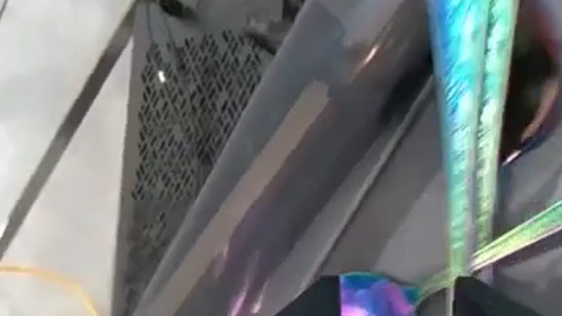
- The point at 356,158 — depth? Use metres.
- roughly 0.223 m
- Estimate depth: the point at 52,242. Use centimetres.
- roughly 167.2 cm
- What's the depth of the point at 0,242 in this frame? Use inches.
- roughly 71.8 in
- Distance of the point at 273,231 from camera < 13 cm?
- no
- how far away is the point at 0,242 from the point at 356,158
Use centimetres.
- roughly 189.3 cm
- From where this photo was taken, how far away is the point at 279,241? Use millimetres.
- roughly 228 mm
